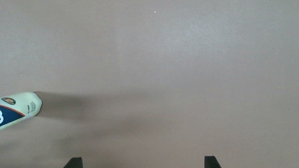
To be in line with the can near (9, 108), the fingertips should slide thirty-two centimetres to the left.
The along-axis distance from the fingertips to the can near (9, 108) works out to thirty centimetres.
